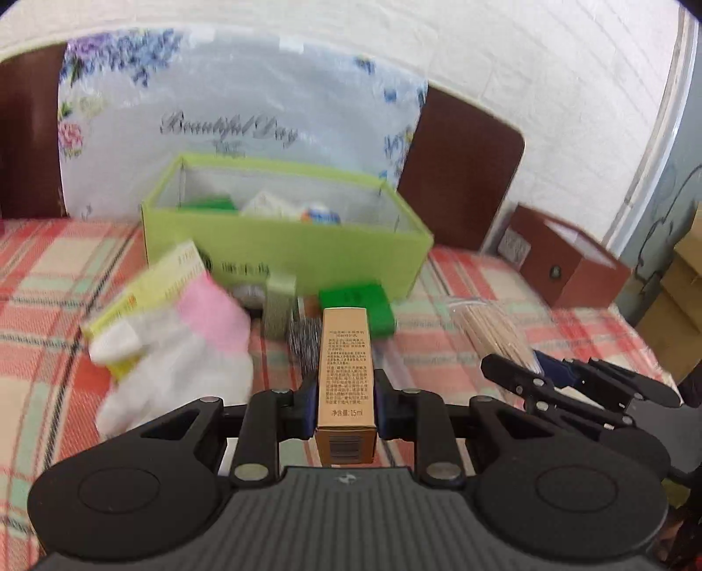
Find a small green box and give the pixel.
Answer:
(356, 301)

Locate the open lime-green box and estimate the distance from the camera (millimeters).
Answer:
[285, 254], 286 millimeters

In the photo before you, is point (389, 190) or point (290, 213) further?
point (389, 190)

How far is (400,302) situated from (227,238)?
203 millimetres

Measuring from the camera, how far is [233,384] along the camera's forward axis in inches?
8.15

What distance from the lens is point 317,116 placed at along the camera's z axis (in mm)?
352

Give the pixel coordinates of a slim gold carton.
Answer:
(345, 352)

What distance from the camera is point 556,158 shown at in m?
0.492

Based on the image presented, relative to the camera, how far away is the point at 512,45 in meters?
0.338

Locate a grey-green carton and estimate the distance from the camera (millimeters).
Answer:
(279, 307), 251 millimeters

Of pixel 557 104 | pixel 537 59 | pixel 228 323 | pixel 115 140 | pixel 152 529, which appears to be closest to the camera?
pixel 152 529

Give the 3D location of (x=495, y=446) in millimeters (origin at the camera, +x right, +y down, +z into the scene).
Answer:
(37, 37, 69)

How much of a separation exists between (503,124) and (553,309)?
0.310 metres

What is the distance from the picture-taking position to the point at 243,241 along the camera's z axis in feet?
0.876

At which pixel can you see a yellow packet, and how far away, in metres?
(149, 294), 0.202 metres

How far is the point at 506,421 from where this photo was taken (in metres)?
0.084

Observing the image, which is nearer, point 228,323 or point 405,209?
point 228,323

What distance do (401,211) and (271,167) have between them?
16.8cm

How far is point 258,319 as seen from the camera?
0.942ft

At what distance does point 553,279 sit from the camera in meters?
0.457

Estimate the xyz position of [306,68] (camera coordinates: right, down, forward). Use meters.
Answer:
(-0.046, -0.265, 0.310)

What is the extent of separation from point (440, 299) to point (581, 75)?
52.3cm

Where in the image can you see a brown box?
[566, 272]
